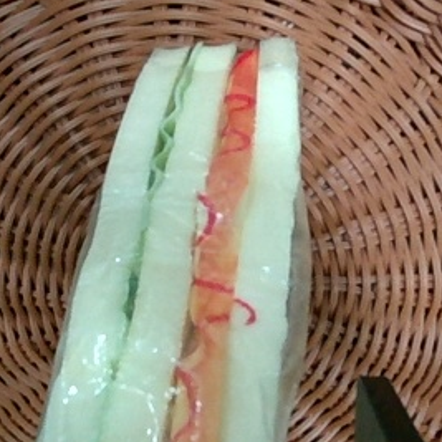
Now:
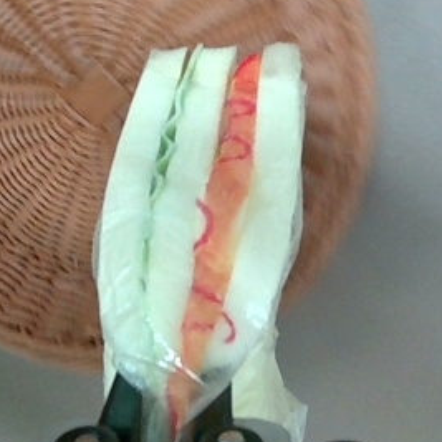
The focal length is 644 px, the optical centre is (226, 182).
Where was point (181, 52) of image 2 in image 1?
moved
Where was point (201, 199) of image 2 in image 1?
moved
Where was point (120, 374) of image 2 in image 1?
on the gripper
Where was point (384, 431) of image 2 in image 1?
out of view
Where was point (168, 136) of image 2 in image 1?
moved
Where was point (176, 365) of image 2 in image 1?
moved
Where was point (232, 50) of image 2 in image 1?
moved
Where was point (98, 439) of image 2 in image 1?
on the gripper
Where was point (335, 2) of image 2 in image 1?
out of view
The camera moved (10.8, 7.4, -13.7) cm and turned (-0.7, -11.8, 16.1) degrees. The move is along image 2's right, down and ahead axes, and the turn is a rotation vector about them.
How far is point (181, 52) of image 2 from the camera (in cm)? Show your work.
Match in image 1: it moved, so can't triangulate
Depth by eye ≈ 18.7 cm
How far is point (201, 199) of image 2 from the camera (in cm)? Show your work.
Match in image 1: it moved, so can't triangulate
Depth by eye ≈ 15.4 cm
